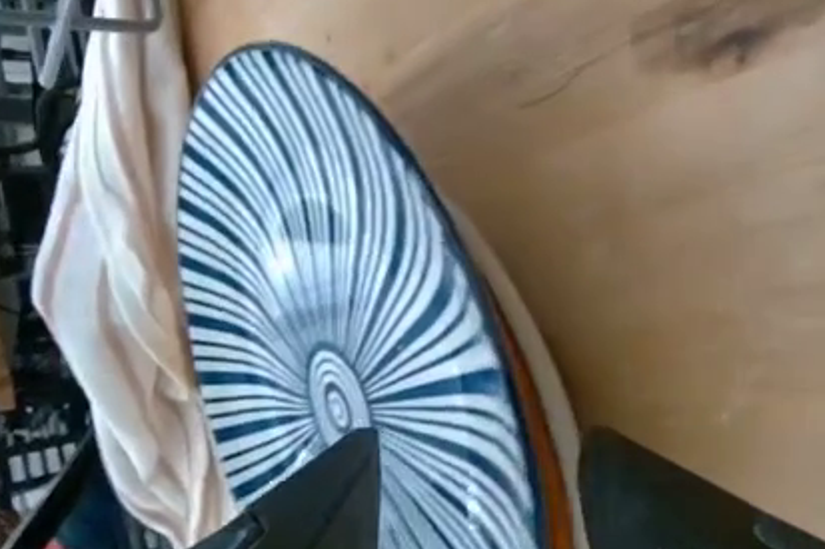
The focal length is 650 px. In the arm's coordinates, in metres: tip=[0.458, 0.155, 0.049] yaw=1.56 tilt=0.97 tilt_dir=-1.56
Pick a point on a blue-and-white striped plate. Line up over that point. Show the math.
Blue-and-white striped plate: at (400, 342)
Where the gripper would land: (680, 385)
Gap right in the picture ≈ -0.052 m
Gap up in the picture ≈ 0.001 m
Picture right, in the arm's axes = (cos(yaw), sin(yaw)) = (cos(1.56), sin(1.56)) = (0.011, 1.000)
Picture up, in the arm's axes = (-sin(yaw), cos(yaw)) = (-1.000, 0.011)
Move = gap right * picture right + gap up * picture up = -0.052 * (0.011, 1.000) + 0.001 * (-1.000, 0.011) = (-0.002, -0.052) m
Target = tip + move = (0.458, 0.155) + (-0.002, -0.052) = (0.456, 0.103) m
Distance to move = sqrt((-0.002)^2 + (-0.052)^2) = 0.052 m
Lined up to begin with (within 0.02 m)? 0.052 >= 0.02, so no
